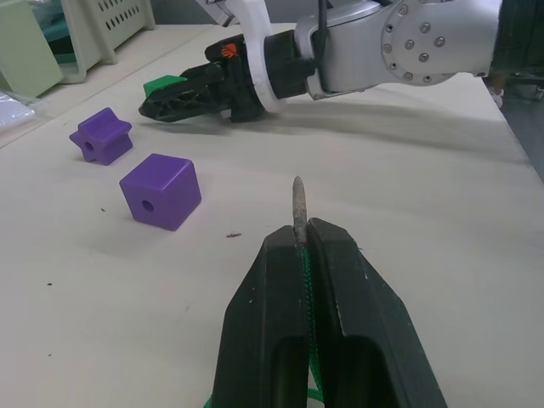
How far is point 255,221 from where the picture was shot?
0.185 meters

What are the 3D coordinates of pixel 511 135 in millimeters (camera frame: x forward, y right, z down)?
(241, 175, -49)

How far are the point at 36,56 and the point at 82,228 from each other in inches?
10.04

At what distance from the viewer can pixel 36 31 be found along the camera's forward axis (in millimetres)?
332

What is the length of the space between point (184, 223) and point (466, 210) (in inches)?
6.09

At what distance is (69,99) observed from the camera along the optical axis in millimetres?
352

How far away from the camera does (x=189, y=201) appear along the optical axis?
0.191 metres

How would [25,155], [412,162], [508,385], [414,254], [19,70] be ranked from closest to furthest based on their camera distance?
1. [508,385]
2. [414,254]
3. [412,162]
4. [25,155]
5. [19,70]

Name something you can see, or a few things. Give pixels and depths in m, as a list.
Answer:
- purple cube [161, 189]: 0.171 m

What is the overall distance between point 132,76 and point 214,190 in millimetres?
269

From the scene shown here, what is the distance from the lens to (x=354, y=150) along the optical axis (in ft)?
0.777

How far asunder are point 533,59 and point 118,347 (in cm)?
25.8

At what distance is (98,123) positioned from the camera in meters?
0.237

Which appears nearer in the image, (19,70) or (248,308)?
(248,308)

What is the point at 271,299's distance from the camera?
0.208 ft

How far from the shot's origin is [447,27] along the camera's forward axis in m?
0.195

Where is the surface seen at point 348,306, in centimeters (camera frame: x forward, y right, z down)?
(6.1, 1.4, 1.9)

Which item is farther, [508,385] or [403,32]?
[403,32]
